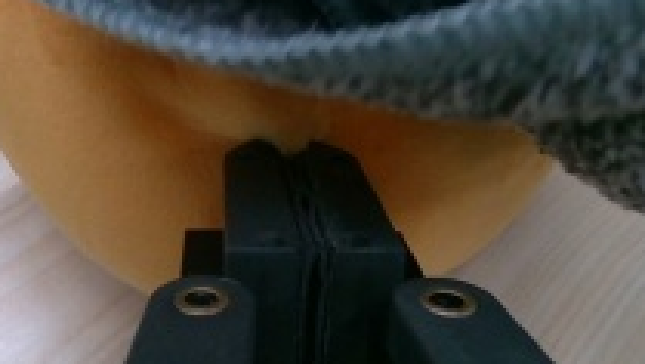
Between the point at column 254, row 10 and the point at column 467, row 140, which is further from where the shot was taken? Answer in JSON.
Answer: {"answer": "point at column 467, row 140"}
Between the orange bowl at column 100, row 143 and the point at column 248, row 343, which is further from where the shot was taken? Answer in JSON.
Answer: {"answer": "orange bowl at column 100, row 143"}
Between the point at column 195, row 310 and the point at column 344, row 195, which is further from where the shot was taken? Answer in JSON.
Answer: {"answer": "point at column 344, row 195"}
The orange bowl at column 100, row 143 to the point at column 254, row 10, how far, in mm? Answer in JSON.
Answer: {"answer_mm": 52}
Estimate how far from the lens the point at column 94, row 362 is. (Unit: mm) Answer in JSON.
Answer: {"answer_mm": 157}
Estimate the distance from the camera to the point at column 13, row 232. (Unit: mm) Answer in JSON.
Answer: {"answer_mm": 173}
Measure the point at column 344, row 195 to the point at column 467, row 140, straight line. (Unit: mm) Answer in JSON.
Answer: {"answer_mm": 34}
